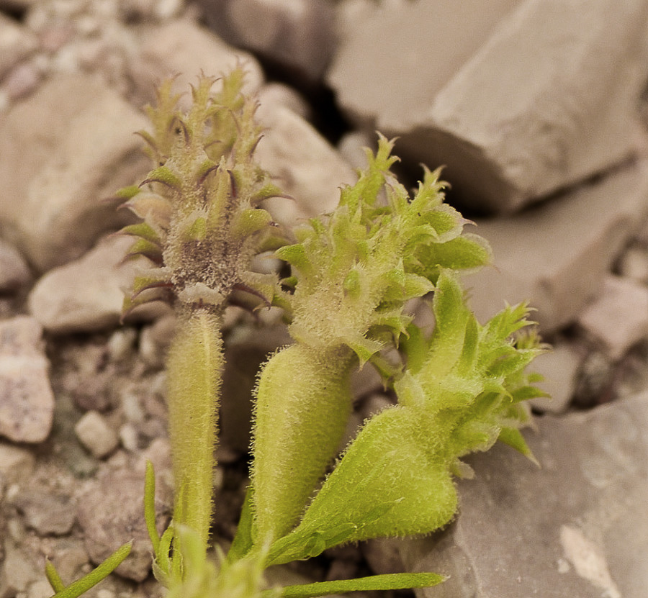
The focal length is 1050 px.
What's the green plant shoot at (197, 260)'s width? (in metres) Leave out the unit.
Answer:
0.008
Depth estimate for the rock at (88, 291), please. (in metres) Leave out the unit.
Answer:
0.067
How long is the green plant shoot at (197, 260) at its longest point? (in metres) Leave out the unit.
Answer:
0.026
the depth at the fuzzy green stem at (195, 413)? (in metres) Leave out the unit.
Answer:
0.055
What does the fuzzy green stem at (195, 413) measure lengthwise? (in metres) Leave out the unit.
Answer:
0.012
